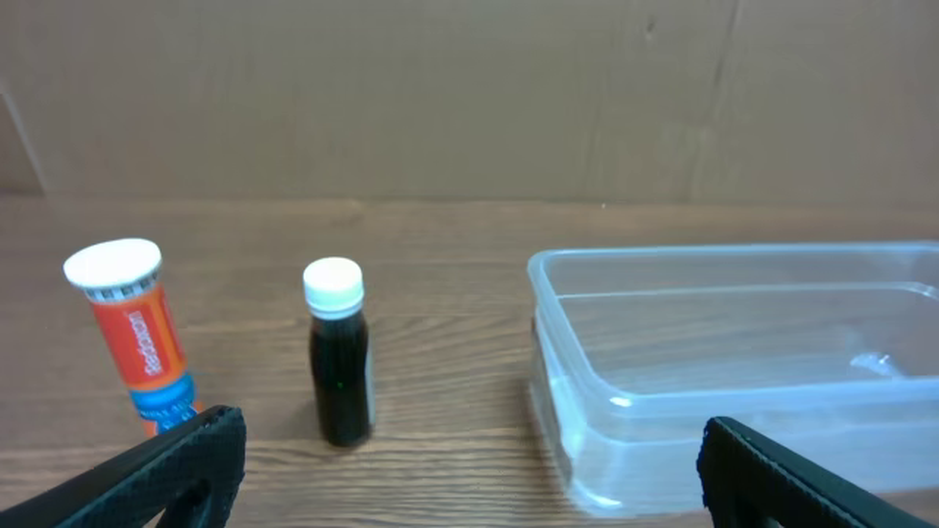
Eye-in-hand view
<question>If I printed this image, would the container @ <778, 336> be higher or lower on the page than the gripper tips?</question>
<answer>higher</answer>
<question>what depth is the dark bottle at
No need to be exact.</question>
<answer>10 inches</answer>
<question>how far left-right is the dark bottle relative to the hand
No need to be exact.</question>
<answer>left 3 inches</answer>
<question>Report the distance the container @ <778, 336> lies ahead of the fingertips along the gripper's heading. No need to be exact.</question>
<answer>9 inches</answer>
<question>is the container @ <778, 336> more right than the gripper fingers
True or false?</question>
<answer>true</answer>
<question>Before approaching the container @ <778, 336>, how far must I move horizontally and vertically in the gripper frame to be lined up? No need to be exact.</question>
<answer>right 9 inches and down 5 inches</answer>
